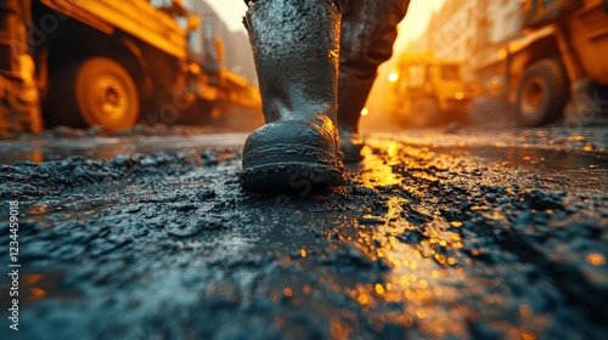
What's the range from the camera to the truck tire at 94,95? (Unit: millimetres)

4207 mm

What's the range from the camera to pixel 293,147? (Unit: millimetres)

1298 mm

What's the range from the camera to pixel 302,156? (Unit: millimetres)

1296 mm

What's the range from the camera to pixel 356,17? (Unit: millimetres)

1806 mm

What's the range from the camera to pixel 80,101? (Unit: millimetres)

4048 mm

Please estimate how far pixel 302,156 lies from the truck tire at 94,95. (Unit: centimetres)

388.0 cm

